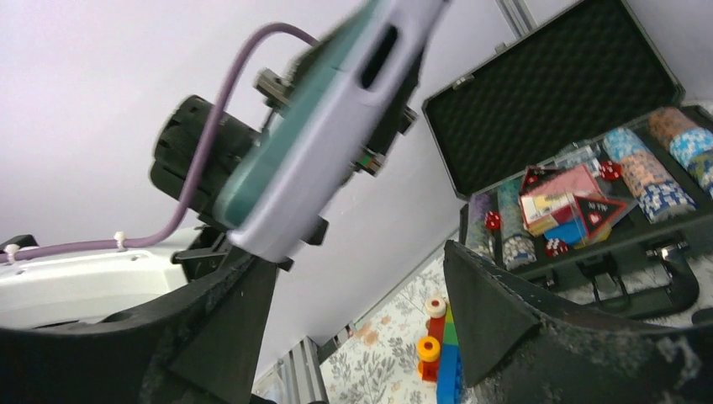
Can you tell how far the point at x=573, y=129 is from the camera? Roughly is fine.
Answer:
55 cm
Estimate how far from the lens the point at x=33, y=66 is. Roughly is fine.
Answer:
53 cm
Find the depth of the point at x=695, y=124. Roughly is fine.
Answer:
41 cm
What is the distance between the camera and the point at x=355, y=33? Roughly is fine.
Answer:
8 cm
